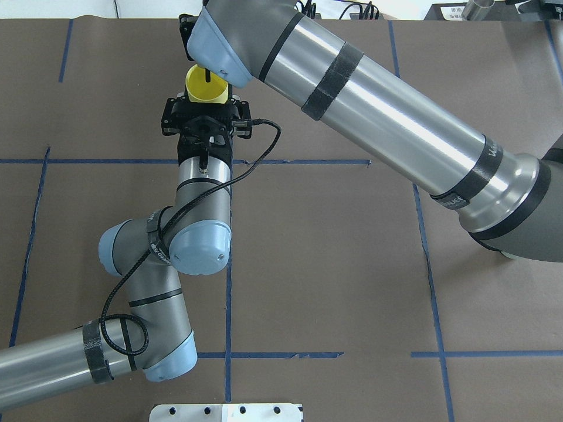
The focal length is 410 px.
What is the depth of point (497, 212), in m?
0.392
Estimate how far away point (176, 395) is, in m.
0.732
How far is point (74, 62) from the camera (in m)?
0.981
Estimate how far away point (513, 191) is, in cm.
38.0
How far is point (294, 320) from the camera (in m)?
0.783
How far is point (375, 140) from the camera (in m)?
0.402
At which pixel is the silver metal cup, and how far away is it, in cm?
(474, 10), 107.6 cm
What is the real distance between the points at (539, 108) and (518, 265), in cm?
39.3
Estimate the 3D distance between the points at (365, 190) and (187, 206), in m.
0.488
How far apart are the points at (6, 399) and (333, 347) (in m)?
0.530
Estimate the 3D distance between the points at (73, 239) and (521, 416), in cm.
89.6
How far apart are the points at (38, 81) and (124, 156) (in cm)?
29.9
